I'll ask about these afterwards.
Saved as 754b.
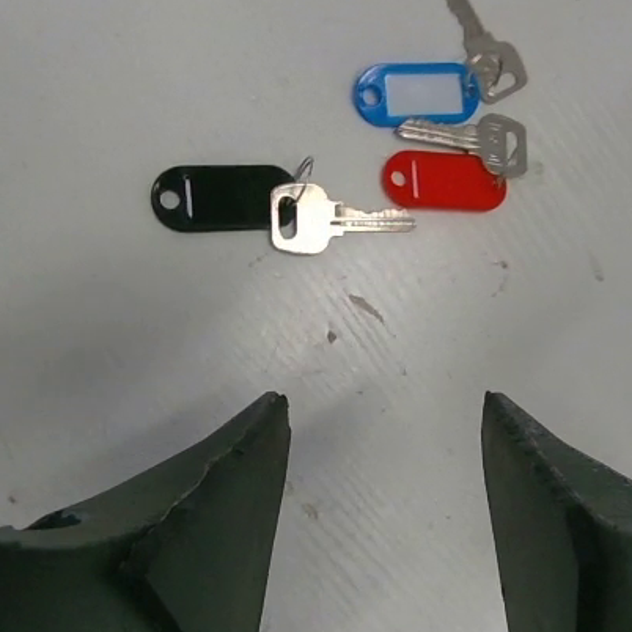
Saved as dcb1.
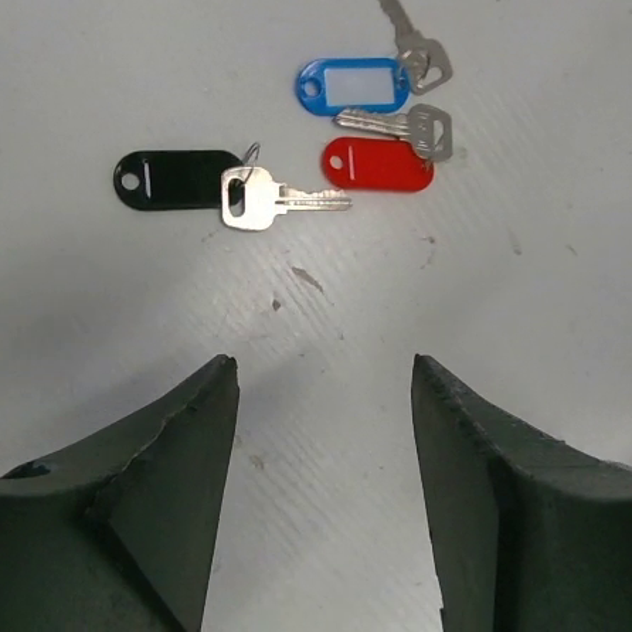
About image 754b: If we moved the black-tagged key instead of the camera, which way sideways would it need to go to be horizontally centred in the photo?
right

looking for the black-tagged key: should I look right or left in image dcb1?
left

